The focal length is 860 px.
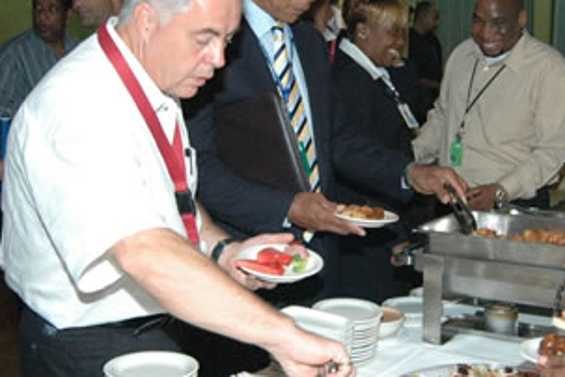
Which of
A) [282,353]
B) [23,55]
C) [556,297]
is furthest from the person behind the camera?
[23,55]

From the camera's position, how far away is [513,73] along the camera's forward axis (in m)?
3.15

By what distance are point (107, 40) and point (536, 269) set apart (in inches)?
38.3

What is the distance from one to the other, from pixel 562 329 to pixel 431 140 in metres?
1.89

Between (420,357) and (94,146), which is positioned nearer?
(94,146)

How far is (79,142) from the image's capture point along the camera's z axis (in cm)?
130

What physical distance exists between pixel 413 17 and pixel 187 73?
19.0 ft

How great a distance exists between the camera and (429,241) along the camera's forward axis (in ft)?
6.20

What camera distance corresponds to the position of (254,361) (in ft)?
7.83

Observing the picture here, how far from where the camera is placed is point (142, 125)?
1.40 meters

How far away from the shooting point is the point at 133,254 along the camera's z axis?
4.11ft

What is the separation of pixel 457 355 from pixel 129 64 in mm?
934

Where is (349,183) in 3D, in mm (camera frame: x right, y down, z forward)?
(226, -16, 2868)

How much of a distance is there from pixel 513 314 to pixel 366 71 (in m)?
1.30

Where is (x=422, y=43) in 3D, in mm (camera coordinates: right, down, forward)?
(1086, -1123, 6580)

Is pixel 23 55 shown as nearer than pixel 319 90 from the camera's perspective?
No

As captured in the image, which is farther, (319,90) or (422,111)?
(422,111)

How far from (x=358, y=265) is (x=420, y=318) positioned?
792mm

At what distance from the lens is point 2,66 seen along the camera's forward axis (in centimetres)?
413

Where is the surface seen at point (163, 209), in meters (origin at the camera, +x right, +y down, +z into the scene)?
(-0.19, 0.03, 1.39)

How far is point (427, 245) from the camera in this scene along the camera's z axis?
1.90 m

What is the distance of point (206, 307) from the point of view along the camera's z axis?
1.23 metres

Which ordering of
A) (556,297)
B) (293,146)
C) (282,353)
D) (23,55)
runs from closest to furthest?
(282,353) → (556,297) → (293,146) → (23,55)
